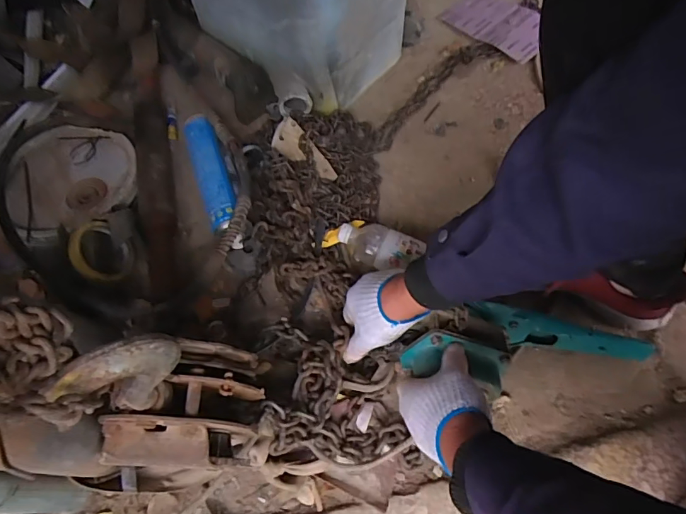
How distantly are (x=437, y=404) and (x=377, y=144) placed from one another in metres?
0.515

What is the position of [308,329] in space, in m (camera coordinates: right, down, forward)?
(-0.052, 0.108, 0.683)

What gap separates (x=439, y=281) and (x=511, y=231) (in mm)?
104

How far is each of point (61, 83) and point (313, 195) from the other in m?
0.585

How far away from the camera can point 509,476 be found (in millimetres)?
348

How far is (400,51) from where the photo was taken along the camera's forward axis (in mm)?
914

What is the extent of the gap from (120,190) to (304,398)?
473 millimetres

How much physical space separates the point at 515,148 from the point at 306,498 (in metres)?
0.492

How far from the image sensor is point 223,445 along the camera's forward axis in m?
0.508

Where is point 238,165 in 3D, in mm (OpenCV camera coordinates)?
(-169, -146, 741)

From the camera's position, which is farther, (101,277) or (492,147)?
(492,147)

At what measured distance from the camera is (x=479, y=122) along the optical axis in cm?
84.6

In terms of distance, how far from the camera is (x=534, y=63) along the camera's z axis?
2.967 feet

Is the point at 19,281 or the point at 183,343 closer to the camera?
the point at 183,343

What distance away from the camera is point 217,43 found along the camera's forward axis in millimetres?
903

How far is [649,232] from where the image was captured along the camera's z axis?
0.322 m

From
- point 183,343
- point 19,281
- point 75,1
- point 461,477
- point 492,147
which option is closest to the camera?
point 461,477

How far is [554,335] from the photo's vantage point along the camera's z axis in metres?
0.637

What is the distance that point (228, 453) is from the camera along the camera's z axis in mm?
513

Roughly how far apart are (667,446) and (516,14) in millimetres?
829

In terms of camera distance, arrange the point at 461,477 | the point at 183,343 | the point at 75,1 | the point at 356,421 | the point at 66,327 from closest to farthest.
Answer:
the point at 66,327
the point at 461,477
the point at 183,343
the point at 356,421
the point at 75,1

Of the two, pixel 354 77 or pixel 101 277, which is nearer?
pixel 101 277

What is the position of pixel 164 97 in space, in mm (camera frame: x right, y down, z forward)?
(-350, -313, 906)
